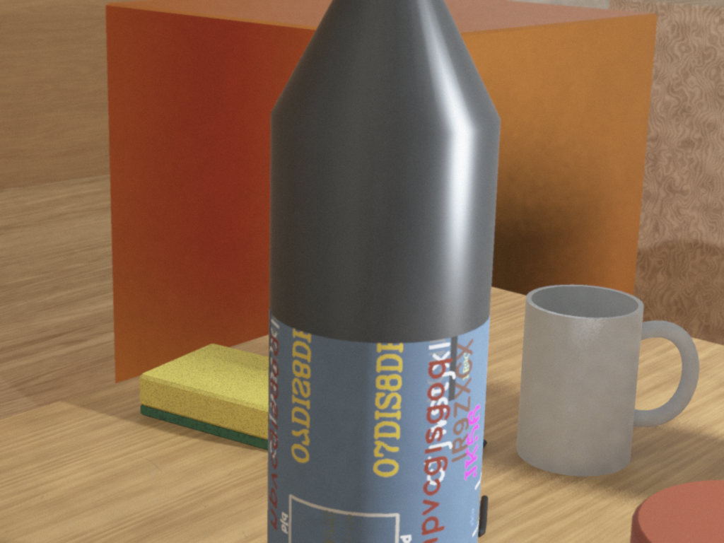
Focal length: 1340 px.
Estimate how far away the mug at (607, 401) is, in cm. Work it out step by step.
Actual size ~ 10.8 cm
Endpoints: (603, 474), (615, 290)
Size in pixels = sqrt((615 - 603)**2 + (474 - 290)**2) = 184 px
Distance = focal length * actual size / size in pixels = 1340 * 10.8 / 184 = 78.7 cm
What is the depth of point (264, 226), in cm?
187.3
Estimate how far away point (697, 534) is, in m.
0.424
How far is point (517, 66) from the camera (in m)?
1.819
